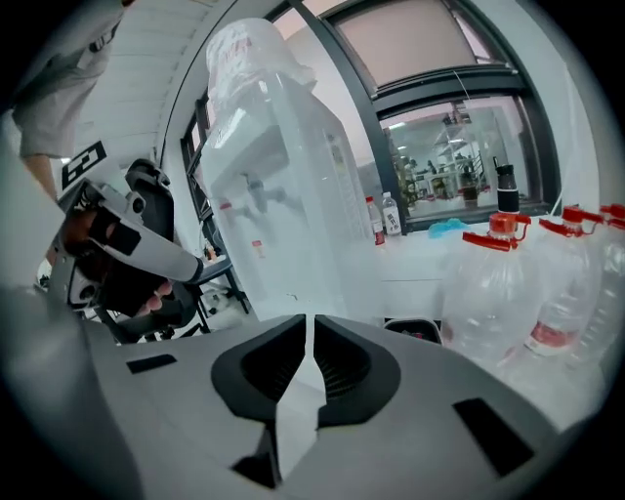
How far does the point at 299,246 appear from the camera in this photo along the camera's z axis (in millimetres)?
252

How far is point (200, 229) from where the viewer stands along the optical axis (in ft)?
4.445

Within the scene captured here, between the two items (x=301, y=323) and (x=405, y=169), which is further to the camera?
(x=405, y=169)

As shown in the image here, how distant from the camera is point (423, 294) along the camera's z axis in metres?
0.444

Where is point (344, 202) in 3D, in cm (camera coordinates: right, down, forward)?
(6.1, -7.4, 24.5)

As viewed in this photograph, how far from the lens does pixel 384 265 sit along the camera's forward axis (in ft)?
1.688

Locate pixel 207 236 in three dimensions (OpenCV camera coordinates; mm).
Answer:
(-1657, -138, 2135)

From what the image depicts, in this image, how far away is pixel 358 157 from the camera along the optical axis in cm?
70.1

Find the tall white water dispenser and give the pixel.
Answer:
[304,196]

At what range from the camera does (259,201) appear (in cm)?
20.8

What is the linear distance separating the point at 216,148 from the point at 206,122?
2.137 m

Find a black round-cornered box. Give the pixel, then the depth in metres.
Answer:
(420, 333), 0.381 metres

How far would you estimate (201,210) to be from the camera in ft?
6.864

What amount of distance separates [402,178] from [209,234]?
2.592 meters

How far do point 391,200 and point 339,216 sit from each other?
48.6 centimetres

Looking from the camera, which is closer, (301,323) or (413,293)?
(301,323)

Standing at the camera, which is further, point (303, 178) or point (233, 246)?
point (233, 246)

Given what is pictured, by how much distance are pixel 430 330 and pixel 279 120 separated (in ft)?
2.110

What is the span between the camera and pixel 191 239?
2.034 meters
